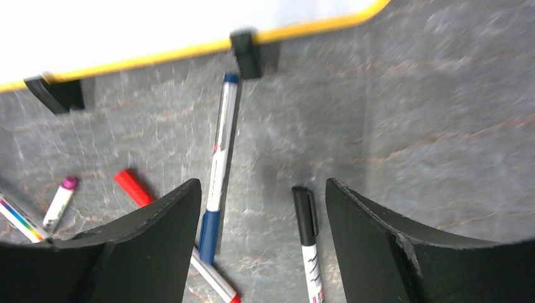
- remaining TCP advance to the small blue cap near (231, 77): 7.9 centimeters
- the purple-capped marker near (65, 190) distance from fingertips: 18.2 centimeters
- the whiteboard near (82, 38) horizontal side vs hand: left
